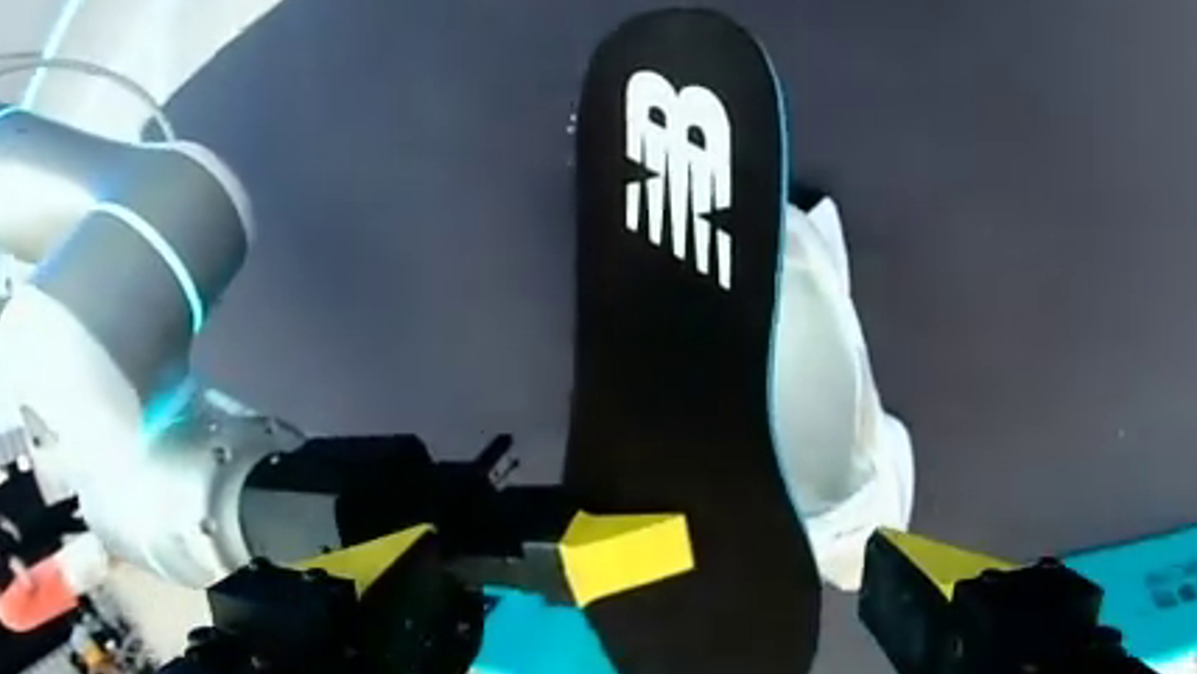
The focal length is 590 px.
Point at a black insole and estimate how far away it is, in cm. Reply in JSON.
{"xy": [678, 118], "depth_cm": 15.4}
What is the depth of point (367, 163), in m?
0.489
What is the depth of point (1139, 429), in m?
0.339
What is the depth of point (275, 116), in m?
0.516
